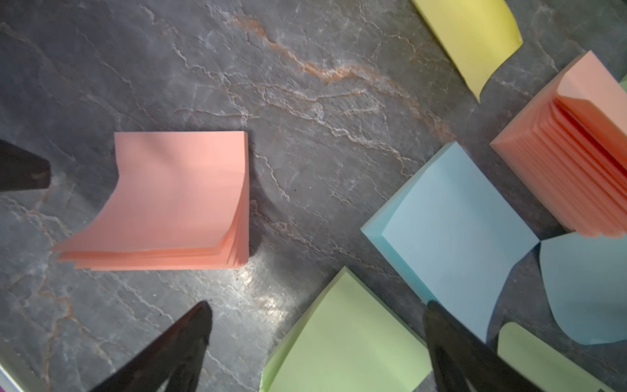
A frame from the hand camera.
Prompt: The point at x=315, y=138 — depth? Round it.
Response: 6 inches

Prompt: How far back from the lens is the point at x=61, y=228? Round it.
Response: 6 inches

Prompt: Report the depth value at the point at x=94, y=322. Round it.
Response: 6 inches

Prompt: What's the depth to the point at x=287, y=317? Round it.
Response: 6 inches

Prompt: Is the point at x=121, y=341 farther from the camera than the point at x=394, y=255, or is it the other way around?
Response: The point at x=121, y=341

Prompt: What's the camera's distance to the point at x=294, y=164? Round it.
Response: 6 inches

